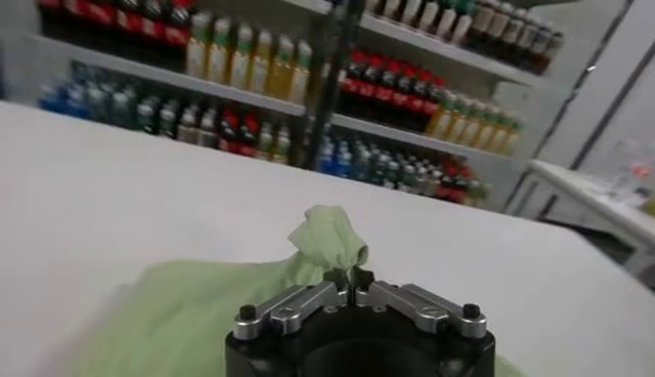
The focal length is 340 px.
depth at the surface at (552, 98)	1.410 meters
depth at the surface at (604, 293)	0.560 meters
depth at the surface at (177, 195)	0.432 meters
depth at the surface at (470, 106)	1.410 meters
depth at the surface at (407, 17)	1.223 meters
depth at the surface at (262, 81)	1.216 meters
